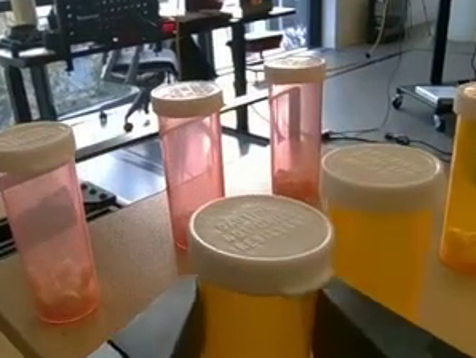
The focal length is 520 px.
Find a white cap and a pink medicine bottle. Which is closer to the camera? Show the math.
White cap: at (261, 237), depth ≈ 9.2 cm
Pink medicine bottle: at (296, 72), depth ≈ 21.0 cm
Comparison: 9.2 < 21.0
Answer: white cap
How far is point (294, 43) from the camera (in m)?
4.91
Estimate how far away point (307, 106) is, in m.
0.22
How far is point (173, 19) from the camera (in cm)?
230.0
